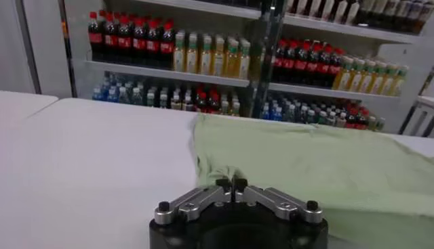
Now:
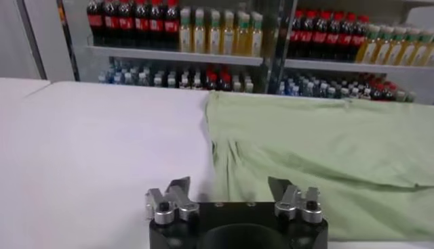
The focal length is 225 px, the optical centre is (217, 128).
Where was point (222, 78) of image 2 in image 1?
[211, 96]
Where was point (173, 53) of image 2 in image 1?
[166, 72]
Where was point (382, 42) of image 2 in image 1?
[355, 73]
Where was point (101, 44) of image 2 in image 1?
[99, 59]
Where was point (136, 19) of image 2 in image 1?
[134, 39]
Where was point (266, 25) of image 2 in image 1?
[253, 51]
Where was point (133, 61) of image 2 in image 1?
[128, 76]
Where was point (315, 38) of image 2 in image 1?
[297, 66]
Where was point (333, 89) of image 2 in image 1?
[313, 112]
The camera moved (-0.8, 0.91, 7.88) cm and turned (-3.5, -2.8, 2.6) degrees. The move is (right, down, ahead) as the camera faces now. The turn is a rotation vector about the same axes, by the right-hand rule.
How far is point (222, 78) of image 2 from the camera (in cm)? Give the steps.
Match in image 1: (211, 96)
Lens distortion: small
With the camera's turn undone = (211, 96) rotated by (3.5, 2.8, -2.6) degrees = (220, 82)
Disparity in y = 82 − 78 = 4 px, too small to triangulate
Depth by eye ≈ 123.5 cm
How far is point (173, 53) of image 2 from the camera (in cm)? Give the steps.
Match in image 1: (166, 72)
Lens distortion: small
With the camera's turn undone = (166, 72) rotated by (3.5, 2.8, -2.6) degrees = (174, 60)
Disparity in y = 60 − 53 = 7 px, too small to triangulate
Depth by eye ≈ 111.0 cm
